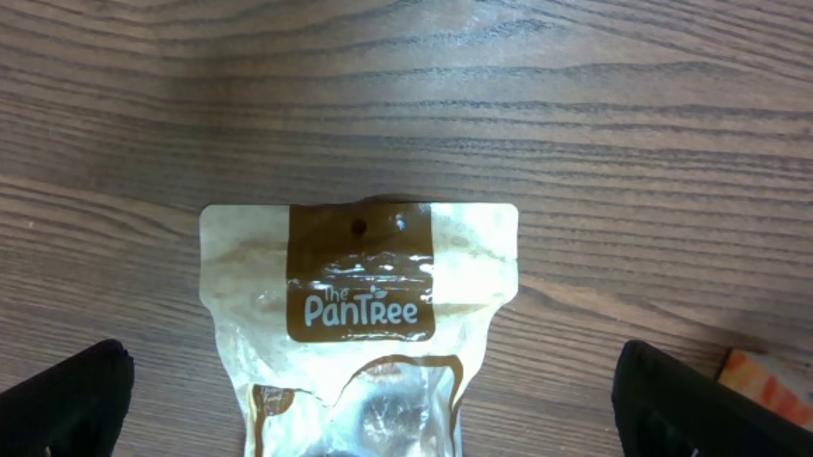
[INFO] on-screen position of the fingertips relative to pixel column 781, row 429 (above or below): above
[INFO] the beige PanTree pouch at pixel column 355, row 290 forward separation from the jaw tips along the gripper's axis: 10.5 centimetres
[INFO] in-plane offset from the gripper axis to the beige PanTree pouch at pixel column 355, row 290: 0.4 centimetres to the left and 5.8 centimetres down
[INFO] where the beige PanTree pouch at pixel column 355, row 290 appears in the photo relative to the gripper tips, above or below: above
